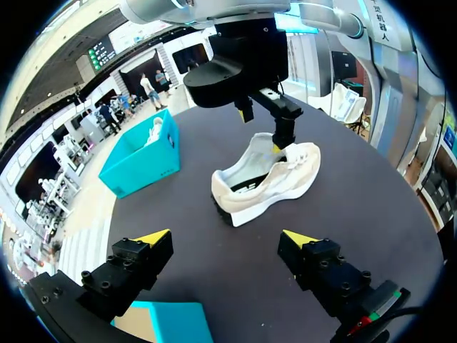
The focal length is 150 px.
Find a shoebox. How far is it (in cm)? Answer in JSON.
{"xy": [133, 166], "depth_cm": 43.2}
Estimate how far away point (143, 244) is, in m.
0.07
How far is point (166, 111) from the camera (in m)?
0.62
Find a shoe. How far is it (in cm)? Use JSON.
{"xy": [254, 191], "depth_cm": 26.4}
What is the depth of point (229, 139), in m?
0.55
